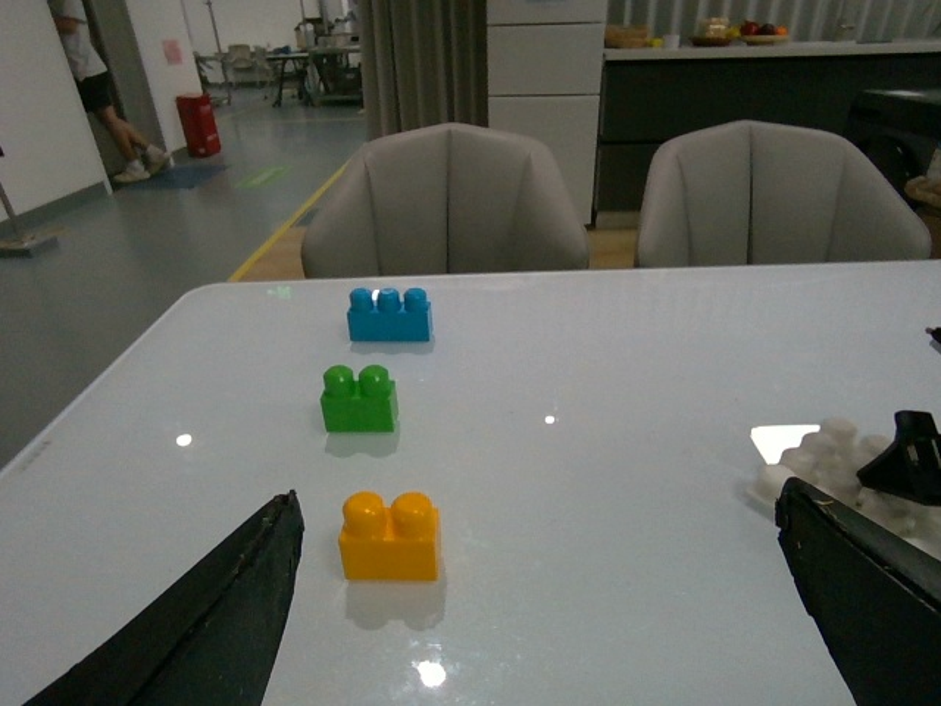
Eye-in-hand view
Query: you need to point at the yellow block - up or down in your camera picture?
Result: down
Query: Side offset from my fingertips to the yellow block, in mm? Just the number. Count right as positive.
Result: -61
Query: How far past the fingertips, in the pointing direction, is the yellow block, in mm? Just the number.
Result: 201
